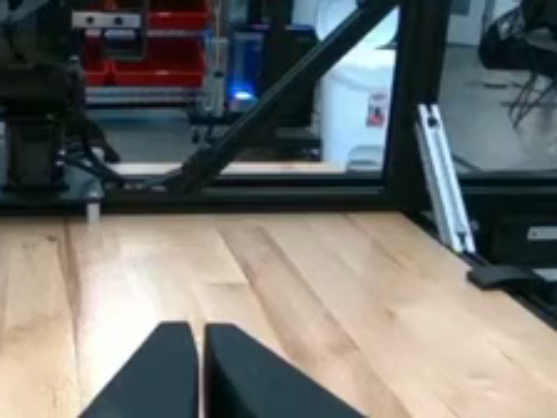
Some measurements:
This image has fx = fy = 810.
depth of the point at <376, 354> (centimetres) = 53.6
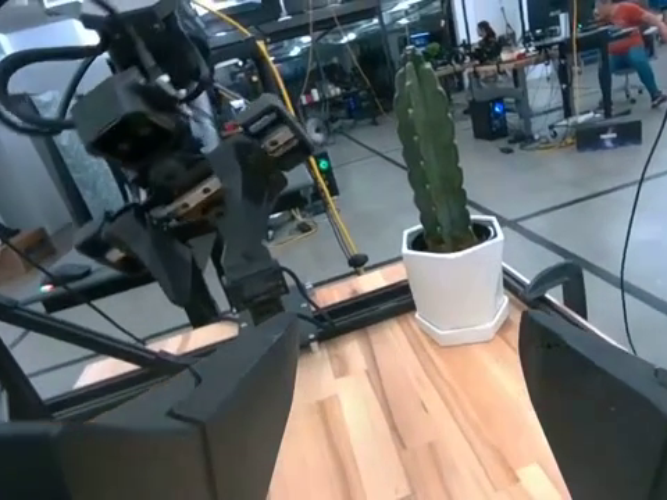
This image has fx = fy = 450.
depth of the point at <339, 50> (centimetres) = 565.2
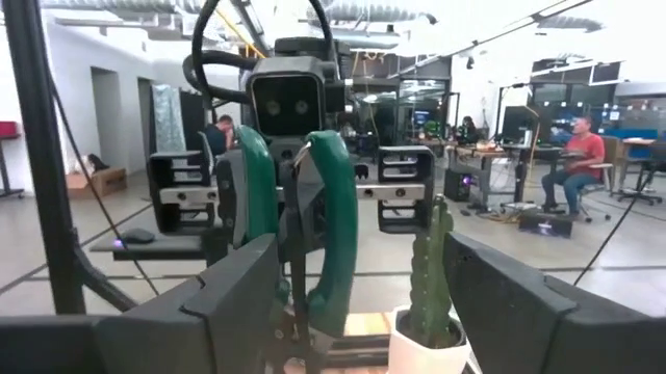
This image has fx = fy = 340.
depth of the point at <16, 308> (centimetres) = 231.4
